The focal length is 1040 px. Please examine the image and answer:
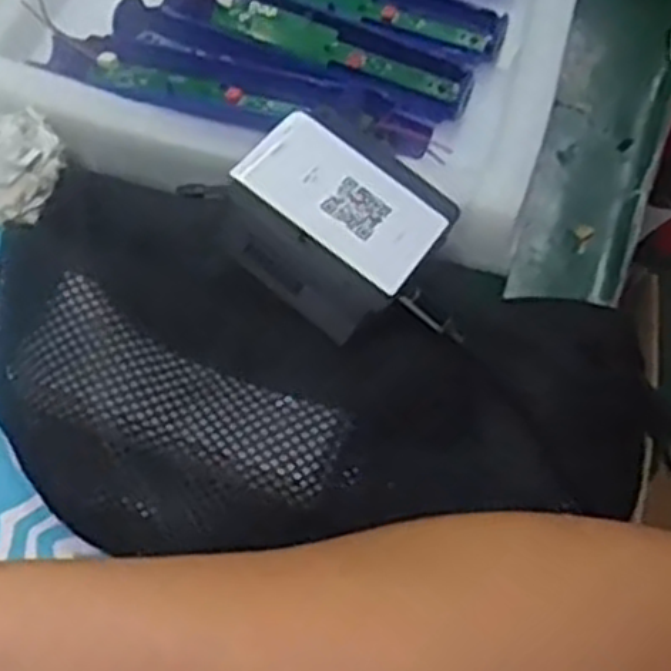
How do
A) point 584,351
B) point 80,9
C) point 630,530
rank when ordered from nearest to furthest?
point 630,530
point 584,351
point 80,9

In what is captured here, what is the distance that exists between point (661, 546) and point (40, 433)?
0.23m

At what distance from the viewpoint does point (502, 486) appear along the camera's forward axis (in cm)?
42.3

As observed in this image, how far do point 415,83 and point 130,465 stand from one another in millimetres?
236

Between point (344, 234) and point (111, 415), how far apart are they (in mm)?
119

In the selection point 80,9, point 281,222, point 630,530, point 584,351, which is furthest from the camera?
point 80,9

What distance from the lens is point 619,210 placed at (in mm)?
511

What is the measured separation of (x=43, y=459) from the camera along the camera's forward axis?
413mm

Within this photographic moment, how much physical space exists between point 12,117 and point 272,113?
11.9cm

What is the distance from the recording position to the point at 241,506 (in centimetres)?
41.9

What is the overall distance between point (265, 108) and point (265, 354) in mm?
121

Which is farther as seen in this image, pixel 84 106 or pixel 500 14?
pixel 500 14

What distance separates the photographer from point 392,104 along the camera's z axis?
49.7 centimetres

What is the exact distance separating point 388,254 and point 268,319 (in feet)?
0.19

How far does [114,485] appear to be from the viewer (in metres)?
0.41

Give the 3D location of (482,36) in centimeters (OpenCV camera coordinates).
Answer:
(7.6, -15.4, 52.9)

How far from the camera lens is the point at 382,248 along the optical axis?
1.325 feet

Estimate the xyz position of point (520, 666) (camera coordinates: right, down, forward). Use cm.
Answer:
(5.6, 10.0, 32.8)

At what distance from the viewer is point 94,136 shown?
0.48 metres

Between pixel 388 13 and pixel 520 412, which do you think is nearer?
pixel 520 412

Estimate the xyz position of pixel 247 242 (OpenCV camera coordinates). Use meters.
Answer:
(-0.035, -0.037, 0.412)

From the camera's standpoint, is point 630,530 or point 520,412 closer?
point 630,530

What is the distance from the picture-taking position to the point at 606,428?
1.418ft
